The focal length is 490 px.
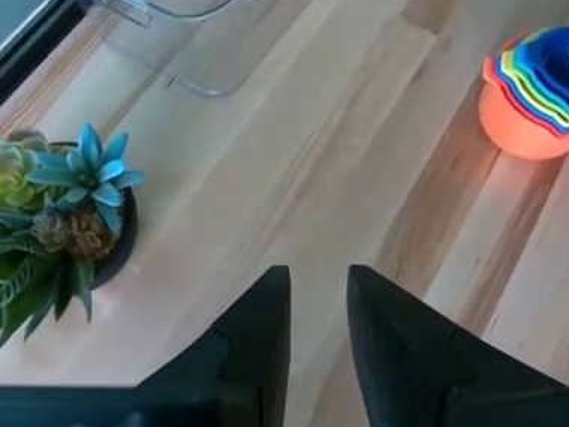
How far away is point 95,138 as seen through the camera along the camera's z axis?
0.273 m

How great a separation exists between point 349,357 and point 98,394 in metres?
0.304

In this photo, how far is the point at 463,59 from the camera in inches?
15.75

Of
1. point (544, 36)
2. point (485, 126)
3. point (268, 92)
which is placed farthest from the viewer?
point (268, 92)

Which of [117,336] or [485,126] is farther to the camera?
[485,126]

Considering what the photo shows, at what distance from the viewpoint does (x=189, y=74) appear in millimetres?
400

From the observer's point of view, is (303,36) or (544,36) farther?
(303,36)

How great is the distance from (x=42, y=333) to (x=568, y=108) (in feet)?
1.237

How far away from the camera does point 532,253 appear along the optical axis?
0.343 m

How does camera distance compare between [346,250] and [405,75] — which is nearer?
[346,250]

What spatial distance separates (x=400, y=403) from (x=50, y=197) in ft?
0.817

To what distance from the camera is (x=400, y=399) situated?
7.4cm

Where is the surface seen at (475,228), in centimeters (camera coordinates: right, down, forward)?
(13.7, 1.1, 35.0)

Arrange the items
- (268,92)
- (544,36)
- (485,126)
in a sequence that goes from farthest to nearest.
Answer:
1. (268,92)
2. (485,126)
3. (544,36)

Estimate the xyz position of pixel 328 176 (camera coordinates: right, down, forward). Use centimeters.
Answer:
(3.3, -2.8, 36.7)

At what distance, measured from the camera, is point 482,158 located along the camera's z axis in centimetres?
36.9

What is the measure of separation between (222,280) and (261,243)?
38 mm

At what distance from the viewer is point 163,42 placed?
0.411 m

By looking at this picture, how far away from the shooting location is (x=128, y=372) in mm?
322

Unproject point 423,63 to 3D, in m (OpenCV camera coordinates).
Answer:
(0.114, -0.124, 0.399)

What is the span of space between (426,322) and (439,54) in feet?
1.223

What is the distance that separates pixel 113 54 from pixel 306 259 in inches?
9.52

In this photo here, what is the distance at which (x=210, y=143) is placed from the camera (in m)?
0.379
